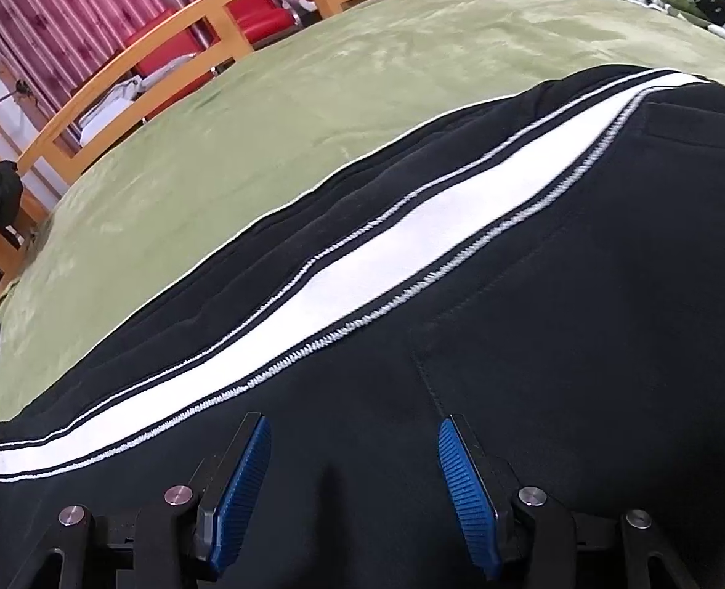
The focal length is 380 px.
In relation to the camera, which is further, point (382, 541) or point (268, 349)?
point (268, 349)

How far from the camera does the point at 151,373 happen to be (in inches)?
8.86

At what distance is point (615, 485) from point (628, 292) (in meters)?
0.078

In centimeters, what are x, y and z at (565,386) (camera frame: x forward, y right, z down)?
(12.5, 7.6, 3.3)

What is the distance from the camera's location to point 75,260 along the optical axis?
20.60 inches

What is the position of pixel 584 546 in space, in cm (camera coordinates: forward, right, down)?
(5.8, 4.9, 5.3)

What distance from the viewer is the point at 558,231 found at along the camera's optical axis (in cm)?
15.7

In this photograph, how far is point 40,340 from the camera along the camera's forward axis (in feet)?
1.355

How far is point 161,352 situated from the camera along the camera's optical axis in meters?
0.233

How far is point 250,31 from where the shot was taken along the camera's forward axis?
143.2 cm

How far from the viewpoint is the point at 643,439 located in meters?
0.101

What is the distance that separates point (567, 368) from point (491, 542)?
8.6 cm

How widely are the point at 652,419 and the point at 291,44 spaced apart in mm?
1000

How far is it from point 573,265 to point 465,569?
0.425ft

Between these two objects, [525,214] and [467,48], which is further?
[467,48]

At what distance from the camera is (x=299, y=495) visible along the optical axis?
143 millimetres

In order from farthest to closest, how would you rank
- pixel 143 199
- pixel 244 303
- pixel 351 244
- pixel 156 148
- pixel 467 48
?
pixel 156 148 → pixel 143 199 → pixel 467 48 → pixel 244 303 → pixel 351 244

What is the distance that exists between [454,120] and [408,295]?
0.124 meters

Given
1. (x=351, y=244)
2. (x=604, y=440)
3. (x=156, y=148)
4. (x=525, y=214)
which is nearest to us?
(x=604, y=440)

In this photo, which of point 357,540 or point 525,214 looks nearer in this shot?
point 357,540

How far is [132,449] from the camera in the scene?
0.194 m

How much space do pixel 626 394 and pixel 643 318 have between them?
0.033m

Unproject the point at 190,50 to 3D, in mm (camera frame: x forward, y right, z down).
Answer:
(1622, -930, -1368)
